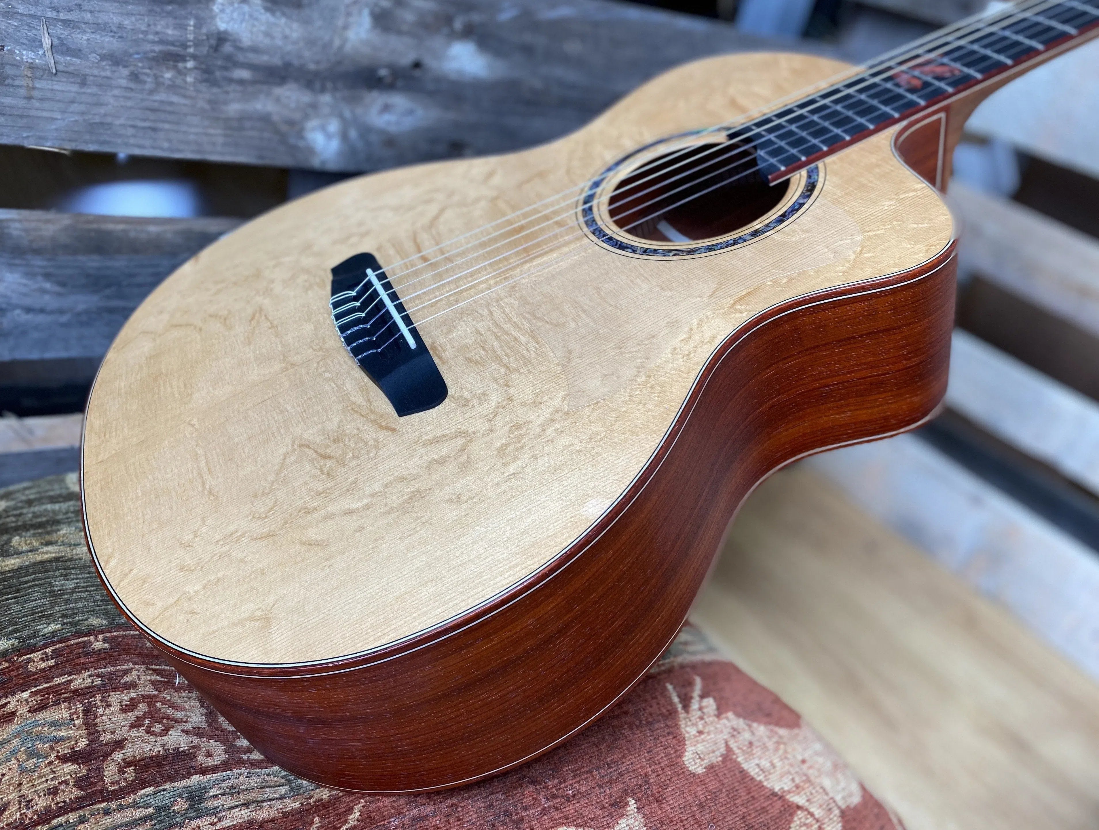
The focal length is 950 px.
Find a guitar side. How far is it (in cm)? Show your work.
Location: (633, 543)
Opposite edges: (317, 781), (950, 247)
Span in the image = √((950 - 317)² + (781 - 247)²) = 828 px
Real span ≈ 35.9 cm
Distance = focal length · real span / span in the image = 950 · 35.9 / 828 = 41.2 cm
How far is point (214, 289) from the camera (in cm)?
48.8
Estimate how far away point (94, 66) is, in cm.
52.6
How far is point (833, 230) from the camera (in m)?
0.474
